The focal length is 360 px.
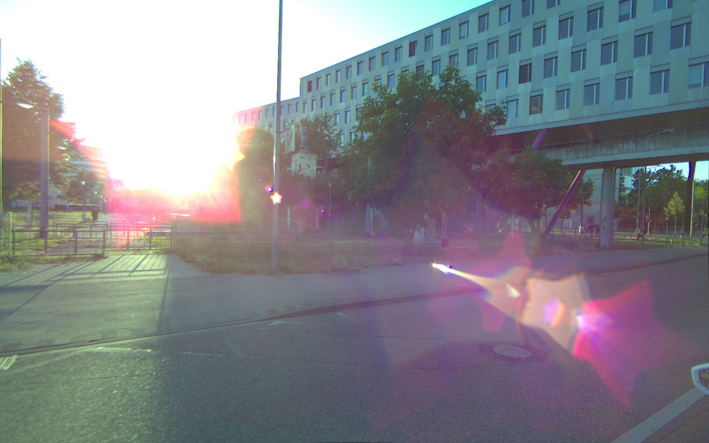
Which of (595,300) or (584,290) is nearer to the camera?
(595,300)

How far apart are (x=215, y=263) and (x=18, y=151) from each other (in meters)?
21.2

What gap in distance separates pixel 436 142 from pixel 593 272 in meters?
6.94

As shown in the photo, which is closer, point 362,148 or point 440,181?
point 440,181

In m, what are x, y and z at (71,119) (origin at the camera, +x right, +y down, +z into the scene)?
(-19.81, -6.95, 25.21)

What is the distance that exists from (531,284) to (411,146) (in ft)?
27.3

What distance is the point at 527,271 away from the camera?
10.7 m

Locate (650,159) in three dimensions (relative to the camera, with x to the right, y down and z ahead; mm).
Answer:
(20268, -4313, 25136)

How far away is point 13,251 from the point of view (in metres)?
10.3

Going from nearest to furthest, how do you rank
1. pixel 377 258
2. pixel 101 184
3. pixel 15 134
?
1. pixel 377 258
2. pixel 15 134
3. pixel 101 184

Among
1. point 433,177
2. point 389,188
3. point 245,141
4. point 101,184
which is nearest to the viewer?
point 433,177

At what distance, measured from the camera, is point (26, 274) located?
728cm

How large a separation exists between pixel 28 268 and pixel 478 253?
13.9m

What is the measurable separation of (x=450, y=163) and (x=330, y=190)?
18.4 metres

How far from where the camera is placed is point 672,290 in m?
8.71

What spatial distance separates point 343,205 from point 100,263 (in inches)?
903

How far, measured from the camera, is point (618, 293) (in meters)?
8.15

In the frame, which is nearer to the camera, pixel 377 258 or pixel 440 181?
pixel 377 258

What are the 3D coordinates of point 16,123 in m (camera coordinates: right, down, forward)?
(-21.09, -5.99, 22.48)

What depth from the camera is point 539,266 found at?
11.8 meters

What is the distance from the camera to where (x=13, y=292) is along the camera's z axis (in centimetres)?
593

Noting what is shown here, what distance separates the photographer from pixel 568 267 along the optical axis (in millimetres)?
11842

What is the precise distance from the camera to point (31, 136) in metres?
22.6
